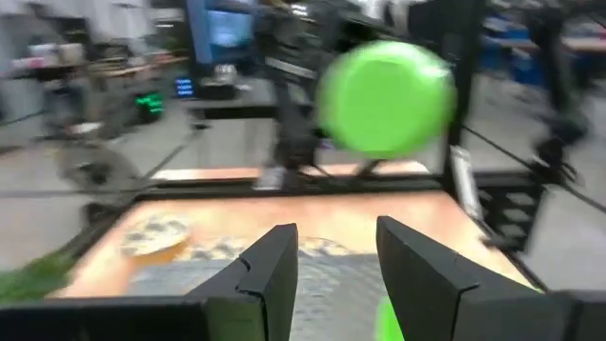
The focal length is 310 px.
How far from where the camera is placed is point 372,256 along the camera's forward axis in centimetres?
31.5

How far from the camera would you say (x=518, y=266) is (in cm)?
48.4

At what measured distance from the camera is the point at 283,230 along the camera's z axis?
93 millimetres

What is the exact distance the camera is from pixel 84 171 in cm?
214.7

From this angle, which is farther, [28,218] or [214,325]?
[28,218]

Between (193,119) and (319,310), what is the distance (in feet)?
3.318

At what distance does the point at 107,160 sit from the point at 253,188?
1.903 meters

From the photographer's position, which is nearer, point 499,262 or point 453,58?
point 499,262

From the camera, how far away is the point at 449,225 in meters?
0.591

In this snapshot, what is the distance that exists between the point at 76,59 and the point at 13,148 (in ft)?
4.626

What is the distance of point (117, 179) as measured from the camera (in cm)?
219.5

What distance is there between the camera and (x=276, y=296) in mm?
71

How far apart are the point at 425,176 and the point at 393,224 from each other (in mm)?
724

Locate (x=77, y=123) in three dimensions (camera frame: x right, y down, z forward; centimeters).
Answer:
(-294.8, -61.7, 402.4)

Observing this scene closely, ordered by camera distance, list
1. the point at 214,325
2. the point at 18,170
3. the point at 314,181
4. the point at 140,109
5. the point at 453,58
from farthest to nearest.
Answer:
the point at 140,109 > the point at 18,170 > the point at 314,181 > the point at 453,58 > the point at 214,325

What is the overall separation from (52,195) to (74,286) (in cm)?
275.3

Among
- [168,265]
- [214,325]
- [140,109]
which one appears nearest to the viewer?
[214,325]

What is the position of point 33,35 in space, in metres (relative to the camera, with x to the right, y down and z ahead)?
(-2.911, -1.458, 3.342)

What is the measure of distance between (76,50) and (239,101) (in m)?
3.521

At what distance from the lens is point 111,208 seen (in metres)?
0.649

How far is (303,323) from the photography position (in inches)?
9.76

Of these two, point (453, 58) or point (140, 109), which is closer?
point (453, 58)

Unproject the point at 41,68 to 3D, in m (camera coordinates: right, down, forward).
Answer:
(-2.795, -1.095, 3.294)
